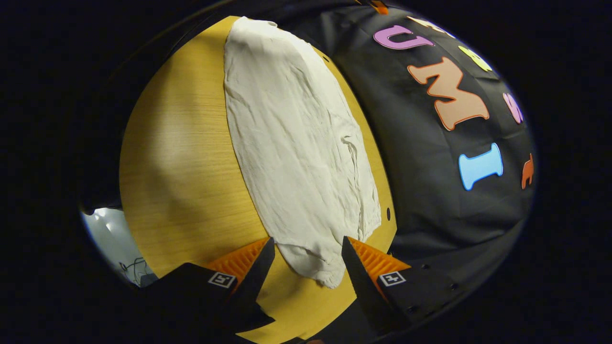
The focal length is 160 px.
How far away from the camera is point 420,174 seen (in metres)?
0.528

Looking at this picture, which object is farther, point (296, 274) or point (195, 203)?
point (296, 274)

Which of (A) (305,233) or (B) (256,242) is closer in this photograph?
(B) (256,242)

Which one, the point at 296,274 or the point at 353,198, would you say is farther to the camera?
the point at 353,198

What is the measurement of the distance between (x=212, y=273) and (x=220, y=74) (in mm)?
243

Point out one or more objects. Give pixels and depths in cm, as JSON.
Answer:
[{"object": "trousers", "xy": [296, 148], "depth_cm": 20.1}, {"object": "black cloth wall", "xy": [431, 200], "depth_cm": 49.5}, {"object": "wooden table", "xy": [181, 157], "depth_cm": 9.9}]

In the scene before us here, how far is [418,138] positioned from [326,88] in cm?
46.4

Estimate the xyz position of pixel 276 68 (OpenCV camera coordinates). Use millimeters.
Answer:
(-58, -232, 218)

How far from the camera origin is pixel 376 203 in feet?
1.238

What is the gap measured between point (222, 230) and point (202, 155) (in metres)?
0.078

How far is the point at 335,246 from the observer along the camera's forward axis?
0.197 metres

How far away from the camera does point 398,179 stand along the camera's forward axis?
615 mm

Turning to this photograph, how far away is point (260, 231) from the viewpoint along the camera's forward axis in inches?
5.46

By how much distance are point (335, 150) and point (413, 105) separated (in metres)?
0.585

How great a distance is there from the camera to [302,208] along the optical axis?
0.181 meters

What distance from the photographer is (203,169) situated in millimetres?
113

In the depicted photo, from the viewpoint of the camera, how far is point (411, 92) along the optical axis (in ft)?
1.561

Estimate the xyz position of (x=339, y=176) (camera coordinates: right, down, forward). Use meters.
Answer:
(0.057, 0.001, 0.264)
